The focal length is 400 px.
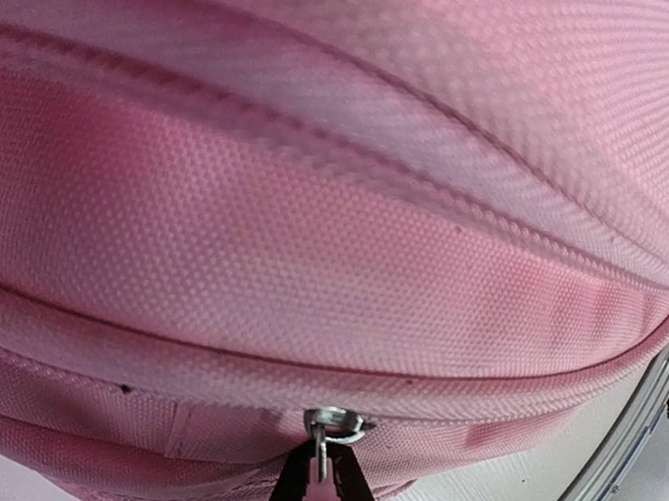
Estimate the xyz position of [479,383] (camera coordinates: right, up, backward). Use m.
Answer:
(0.030, -0.028, -0.076)

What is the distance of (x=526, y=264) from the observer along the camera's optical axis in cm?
7.0

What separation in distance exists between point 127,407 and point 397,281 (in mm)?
61

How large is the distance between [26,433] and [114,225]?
6.6 cm

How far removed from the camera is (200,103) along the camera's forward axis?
0.049 metres

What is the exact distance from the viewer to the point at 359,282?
0.063m

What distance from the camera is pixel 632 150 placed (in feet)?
0.209

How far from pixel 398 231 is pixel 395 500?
0.711 ft

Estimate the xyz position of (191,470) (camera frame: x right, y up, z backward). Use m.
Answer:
(-0.035, -0.055, -0.084)

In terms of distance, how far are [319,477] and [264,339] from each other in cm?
3.5

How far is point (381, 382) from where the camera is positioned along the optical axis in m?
0.071

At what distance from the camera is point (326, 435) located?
0.080 meters

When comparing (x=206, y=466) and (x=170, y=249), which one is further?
(x=206, y=466)

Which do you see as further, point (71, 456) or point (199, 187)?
point (71, 456)

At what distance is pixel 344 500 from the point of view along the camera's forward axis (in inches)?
2.55

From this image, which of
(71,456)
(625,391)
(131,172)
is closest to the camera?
(131,172)

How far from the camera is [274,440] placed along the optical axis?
8.3 cm

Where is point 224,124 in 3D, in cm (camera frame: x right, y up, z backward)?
(-1.5, 1.7, -5.1)

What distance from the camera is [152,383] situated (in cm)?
6.0

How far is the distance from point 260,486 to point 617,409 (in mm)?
399

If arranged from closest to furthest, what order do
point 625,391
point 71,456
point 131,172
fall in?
1. point 131,172
2. point 71,456
3. point 625,391

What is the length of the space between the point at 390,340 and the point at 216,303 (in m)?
0.031

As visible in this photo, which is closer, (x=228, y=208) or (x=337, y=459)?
(x=228, y=208)
